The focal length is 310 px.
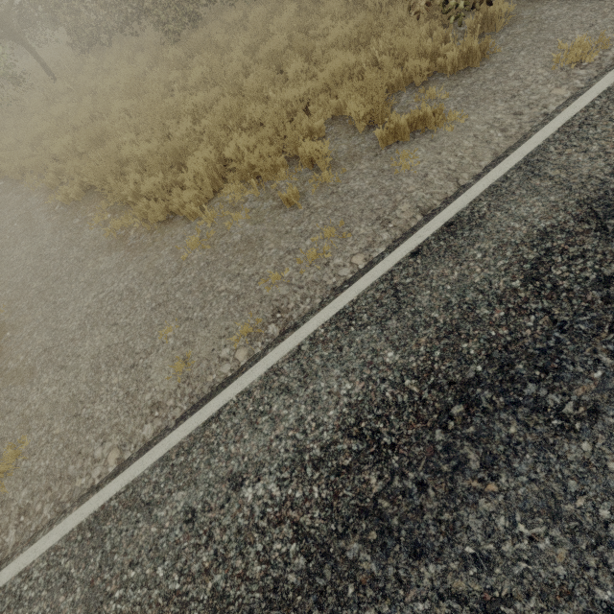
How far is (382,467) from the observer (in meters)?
2.69

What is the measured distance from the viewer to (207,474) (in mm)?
3160

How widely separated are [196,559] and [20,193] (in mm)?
11739

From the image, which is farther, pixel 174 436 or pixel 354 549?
pixel 174 436

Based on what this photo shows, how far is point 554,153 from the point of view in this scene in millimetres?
3832

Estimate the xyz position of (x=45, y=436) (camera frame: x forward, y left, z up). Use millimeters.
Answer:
(4293, 3656, -1804)

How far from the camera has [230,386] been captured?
3.63 metres

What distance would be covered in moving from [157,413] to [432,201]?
4577 millimetres

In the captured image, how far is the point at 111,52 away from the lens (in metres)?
13.5

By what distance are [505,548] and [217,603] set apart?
2.32 meters

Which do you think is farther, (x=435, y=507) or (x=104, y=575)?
(x=104, y=575)

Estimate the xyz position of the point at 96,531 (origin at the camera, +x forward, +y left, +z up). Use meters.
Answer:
(3.24, 2.22, -2.37)

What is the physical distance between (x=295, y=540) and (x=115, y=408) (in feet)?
9.86

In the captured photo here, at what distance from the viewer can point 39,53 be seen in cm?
1642

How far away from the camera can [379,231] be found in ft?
14.0

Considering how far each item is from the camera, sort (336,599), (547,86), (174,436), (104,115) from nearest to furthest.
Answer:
(336,599)
(174,436)
(547,86)
(104,115)

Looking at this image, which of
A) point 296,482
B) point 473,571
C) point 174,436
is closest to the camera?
point 473,571

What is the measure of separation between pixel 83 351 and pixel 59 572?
2.85m

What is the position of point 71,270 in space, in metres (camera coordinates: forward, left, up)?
(6.50, 4.99, 0.78)

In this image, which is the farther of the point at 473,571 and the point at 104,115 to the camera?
the point at 104,115

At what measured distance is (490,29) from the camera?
19.0ft

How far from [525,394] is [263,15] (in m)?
11.5

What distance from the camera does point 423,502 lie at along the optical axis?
8.11ft
